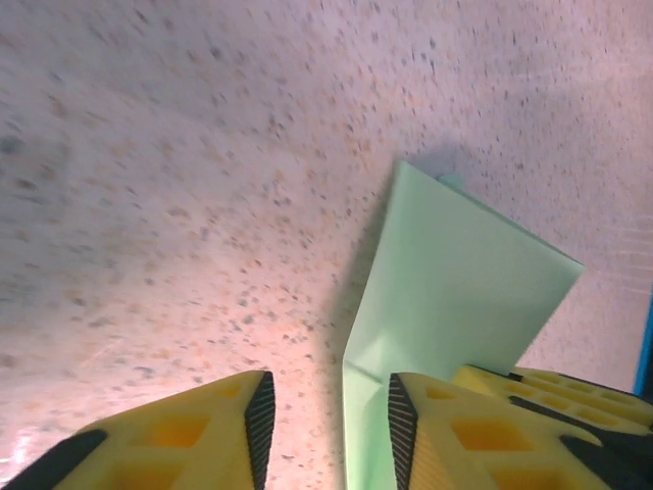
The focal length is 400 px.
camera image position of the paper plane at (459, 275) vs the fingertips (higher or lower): higher
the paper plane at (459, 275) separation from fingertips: 4 in
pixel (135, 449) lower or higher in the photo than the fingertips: lower
